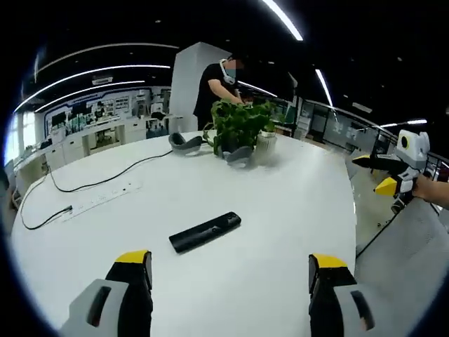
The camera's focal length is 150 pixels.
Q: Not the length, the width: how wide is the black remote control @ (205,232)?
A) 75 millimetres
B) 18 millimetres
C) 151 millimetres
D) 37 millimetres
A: D
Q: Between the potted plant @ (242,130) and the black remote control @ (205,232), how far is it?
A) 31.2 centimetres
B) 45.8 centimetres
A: B
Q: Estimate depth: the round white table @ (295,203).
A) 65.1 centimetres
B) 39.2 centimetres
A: B
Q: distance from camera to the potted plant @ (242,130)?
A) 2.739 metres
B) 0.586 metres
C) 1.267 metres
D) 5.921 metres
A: B
